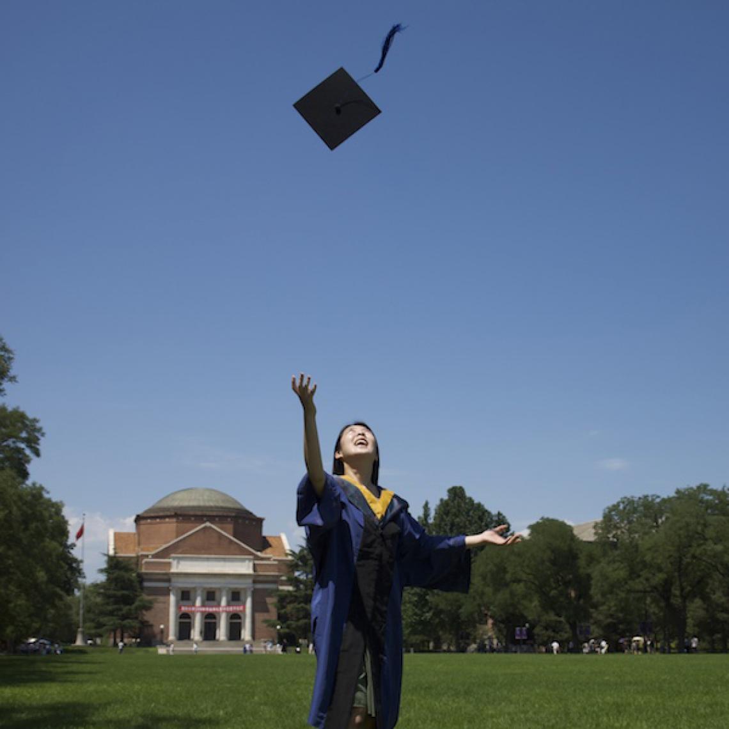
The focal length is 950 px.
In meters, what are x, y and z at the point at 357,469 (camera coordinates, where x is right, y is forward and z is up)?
(-0.04, 5.09, -0.56)

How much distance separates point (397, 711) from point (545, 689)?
46.1ft

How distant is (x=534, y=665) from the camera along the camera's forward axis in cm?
3158

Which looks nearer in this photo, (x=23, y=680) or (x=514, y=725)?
(x=514, y=725)

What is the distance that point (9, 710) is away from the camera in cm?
1386

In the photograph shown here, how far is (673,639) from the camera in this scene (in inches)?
3056

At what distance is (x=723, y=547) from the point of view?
54.3 metres

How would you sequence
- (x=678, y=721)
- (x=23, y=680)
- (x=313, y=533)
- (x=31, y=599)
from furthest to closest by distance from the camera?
(x=31, y=599) → (x=23, y=680) → (x=678, y=721) → (x=313, y=533)

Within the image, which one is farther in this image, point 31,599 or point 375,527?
point 31,599

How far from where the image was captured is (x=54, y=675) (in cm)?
2659

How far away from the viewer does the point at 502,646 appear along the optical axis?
3145 inches

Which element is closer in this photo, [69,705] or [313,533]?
[313,533]

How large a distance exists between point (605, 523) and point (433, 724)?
178 feet

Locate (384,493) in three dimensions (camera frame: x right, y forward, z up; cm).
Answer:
(10, 509, -69)

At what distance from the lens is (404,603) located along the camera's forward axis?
246 feet

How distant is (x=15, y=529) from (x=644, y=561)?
40.3m

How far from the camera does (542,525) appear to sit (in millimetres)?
67125

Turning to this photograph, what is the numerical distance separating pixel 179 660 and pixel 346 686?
46.3 m

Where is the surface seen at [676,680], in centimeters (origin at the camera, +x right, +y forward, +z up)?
(634, 1938, -643)

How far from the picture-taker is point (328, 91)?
6133 mm

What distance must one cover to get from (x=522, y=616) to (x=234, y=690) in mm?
55431

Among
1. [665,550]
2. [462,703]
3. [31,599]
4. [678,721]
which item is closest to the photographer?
[678,721]

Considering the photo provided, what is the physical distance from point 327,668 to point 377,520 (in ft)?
2.58
